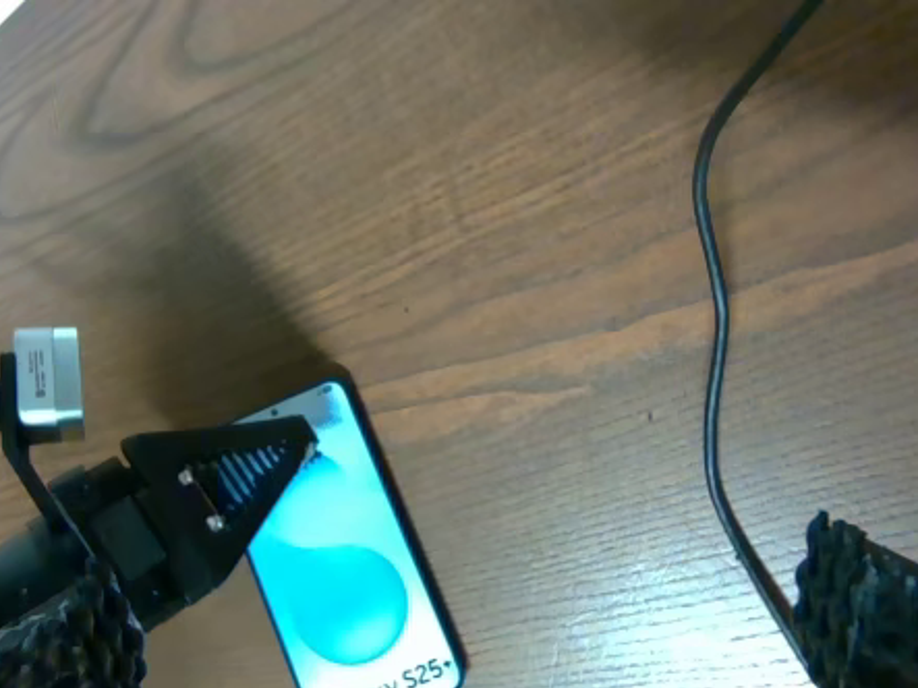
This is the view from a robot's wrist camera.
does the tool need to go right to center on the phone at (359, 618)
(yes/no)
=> no
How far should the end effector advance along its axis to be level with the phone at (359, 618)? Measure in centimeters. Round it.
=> 17 centimeters
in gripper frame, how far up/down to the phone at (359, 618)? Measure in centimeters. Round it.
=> 17 centimeters down
